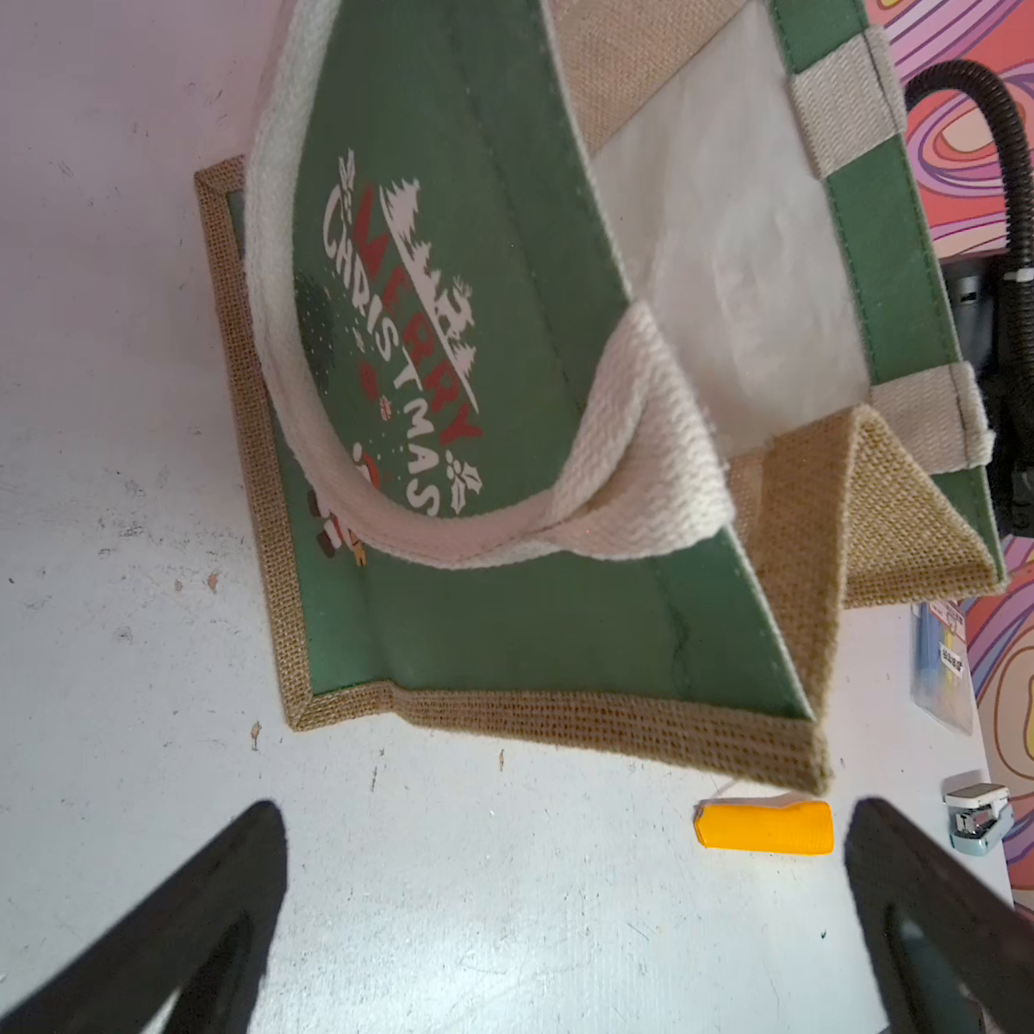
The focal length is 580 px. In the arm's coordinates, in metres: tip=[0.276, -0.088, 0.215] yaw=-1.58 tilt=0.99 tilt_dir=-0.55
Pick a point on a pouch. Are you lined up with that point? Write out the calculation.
Pouch: at (521, 627)
Where the gripper would land if lowered straight down: (273, 765)
Offset right in the picture: about 0.020 m
Offset up in the picture: about 0.038 m
Picture right, in the arm's axes = (cos(yaw), sin(yaw)) = (cos(-1.58), sin(-1.58)) = (-0.009, -1.000)
Picture up, in the arm's axes = (-sin(yaw), cos(yaw)) = (1.000, -0.009)
Move = offset right * picture right + offset up * picture up = 0.020 * (-0.009, -1.000) + 0.038 * (1.000, -0.009) = (0.038, -0.020) m
New position = tip + move = (0.276, -0.088) + (0.038, -0.020) = (0.314, -0.108) m
Length of the move = sqrt(0.038^2 + (-0.020)^2) = 0.043 m
Lined up (within 0.02 m)? 0.043 >= 0.02, so no
